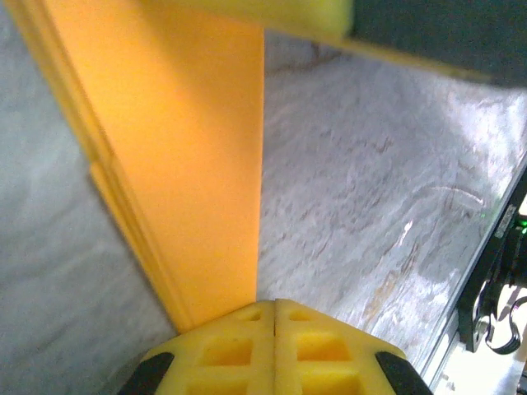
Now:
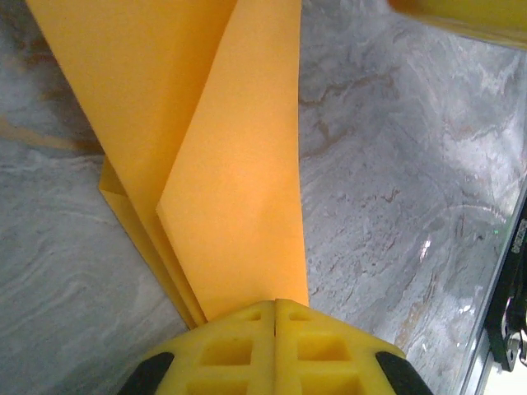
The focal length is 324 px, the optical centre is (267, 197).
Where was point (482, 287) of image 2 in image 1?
[460, 267]
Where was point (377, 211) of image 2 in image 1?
[365, 159]
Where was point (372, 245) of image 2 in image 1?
[354, 198]
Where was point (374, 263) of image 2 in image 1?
[354, 219]
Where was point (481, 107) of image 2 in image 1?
hidden
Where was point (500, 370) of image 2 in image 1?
[464, 350]
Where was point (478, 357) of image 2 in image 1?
[445, 336]
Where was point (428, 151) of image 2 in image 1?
[430, 106]
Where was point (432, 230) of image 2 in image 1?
[421, 196]
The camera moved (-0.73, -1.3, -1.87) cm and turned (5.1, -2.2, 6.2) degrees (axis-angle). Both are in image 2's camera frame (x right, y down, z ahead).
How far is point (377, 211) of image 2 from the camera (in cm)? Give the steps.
Same point in image 1: (365, 159)
Lens distortion: small
Corrected for the turn = (365, 159) rotated by (-5.1, 2.2, -6.2) degrees = (375, 177)
Disparity in y = 177 − 211 = -34 px
Pixels from centre = 177 − 197 = -20 px
Depth = (focal length × move down − pixels from centre × move ahead) / disparity = (324 × (-1.3) − (-20) × (-1.87)) / (-34) = (-421.2 − 37.4) / (-34) = -458.6 / (-34) = 13.5 cm
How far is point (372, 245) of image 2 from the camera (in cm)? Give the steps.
Same point in image 1: (354, 198)
Lens distortion: small
Corrected for the turn = (354, 198) rotated by (-5.1, 2.2, -6.2) degrees = (369, 217)
Disparity in y = 217 − 245 = -28 px
Pixels from centre = 217 − 197 = 20 px
Depth = (focal length × move down − pixels from centre × move ahead) / disparity = (324 × (-1.3) − 20 × (-1.87)) / (-28) = (-421.2 − (-37.4)) / (-28) = -383.8 / (-28) = 13.7 cm
